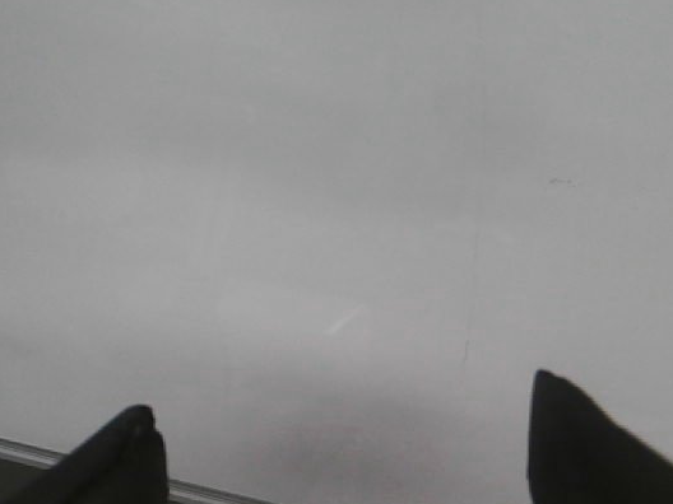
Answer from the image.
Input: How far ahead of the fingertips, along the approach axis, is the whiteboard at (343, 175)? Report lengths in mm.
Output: 185
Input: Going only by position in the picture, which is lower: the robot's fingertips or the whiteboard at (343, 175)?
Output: the robot's fingertips
